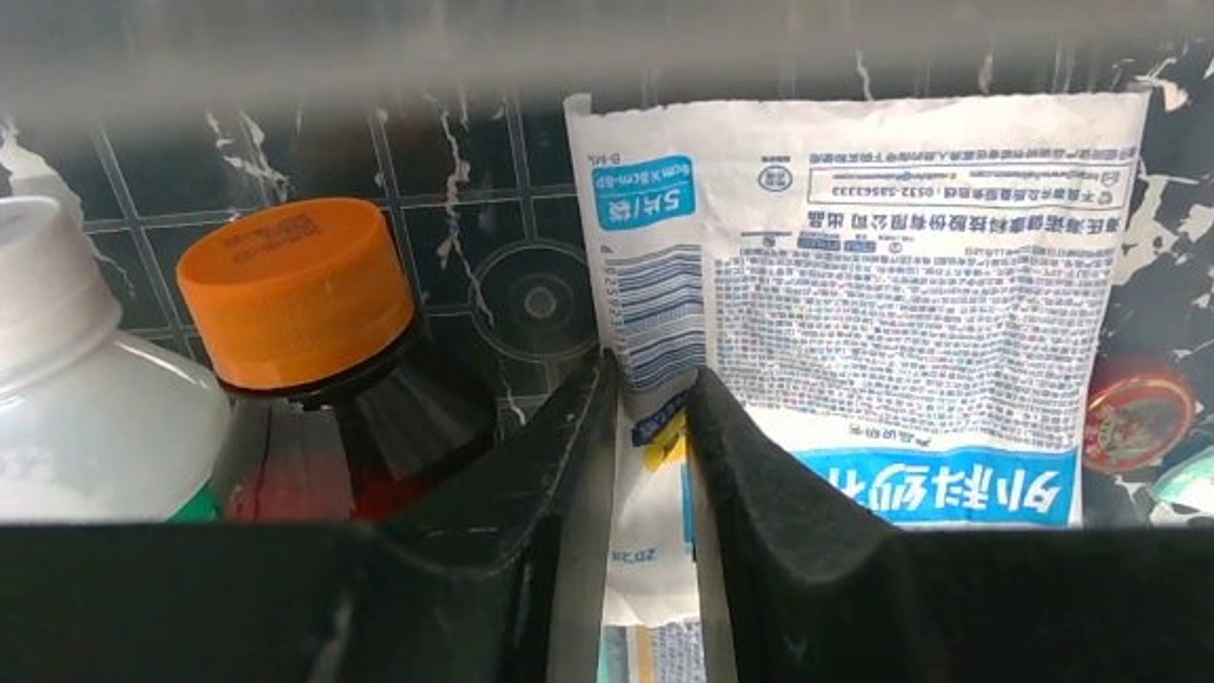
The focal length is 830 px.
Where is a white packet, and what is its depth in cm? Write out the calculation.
Location: (888, 270)
Edge pixels: (619, 360), (1093, 358)
Size in pixels = sqrt((1093 - 619)**2 + (360 - 358)**2) = 474 px
True size ~ 7.7 cm
Depth = focal length * true size / size in pixels = 830 * 7.7 / 474 = 13.5 cm
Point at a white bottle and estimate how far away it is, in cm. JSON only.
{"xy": [110, 418], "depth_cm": 11.8}
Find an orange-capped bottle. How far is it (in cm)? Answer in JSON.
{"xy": [359, 416], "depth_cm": 11.7}
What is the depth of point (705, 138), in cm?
12.1
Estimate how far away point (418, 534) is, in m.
0.074
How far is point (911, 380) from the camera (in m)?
0.138
